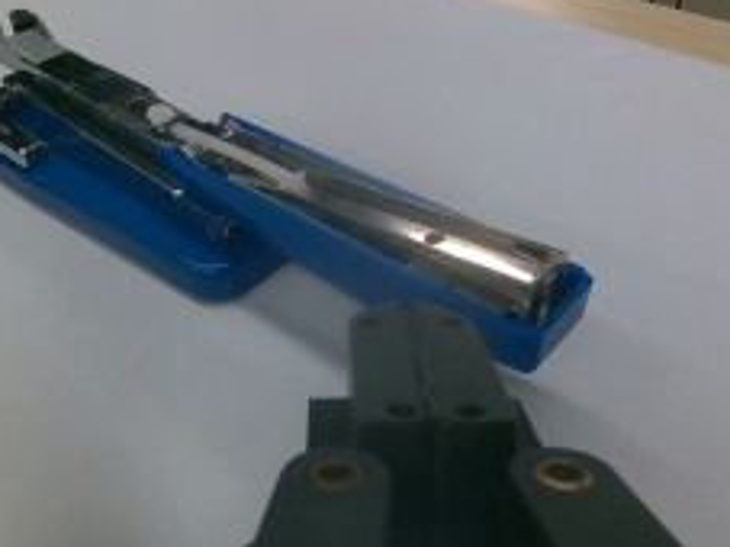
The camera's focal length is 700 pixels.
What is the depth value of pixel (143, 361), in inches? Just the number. 6.7
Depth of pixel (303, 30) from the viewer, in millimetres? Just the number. 318
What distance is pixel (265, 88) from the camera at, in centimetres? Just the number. 27.7
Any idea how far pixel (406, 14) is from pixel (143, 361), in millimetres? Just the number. 226
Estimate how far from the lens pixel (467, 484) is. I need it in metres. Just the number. 0.072
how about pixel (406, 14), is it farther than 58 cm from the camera No
